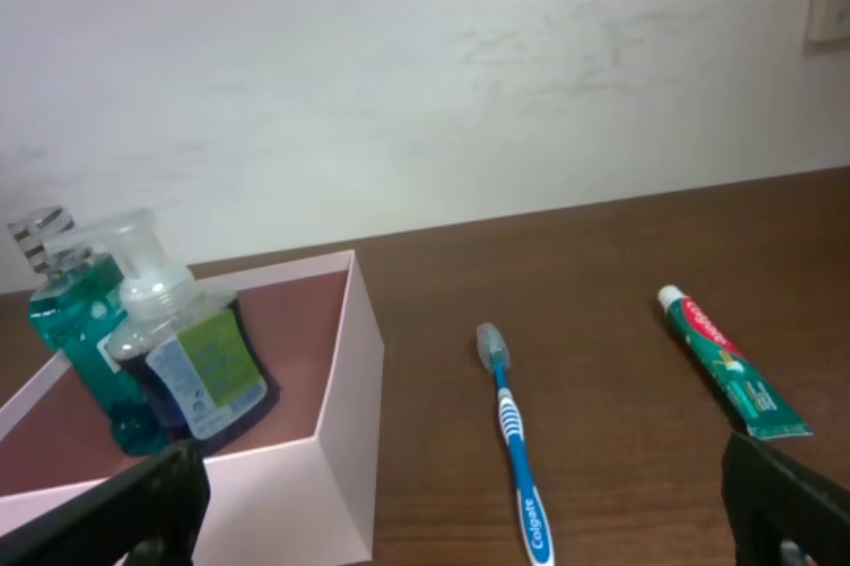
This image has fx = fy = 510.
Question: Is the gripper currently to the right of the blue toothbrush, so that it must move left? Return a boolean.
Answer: False

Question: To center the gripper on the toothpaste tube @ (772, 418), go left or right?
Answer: Right.

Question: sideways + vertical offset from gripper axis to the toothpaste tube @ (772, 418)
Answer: Right by 17.8 cm; down by 11.6 cm.

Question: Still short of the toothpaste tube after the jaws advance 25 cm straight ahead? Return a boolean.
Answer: False

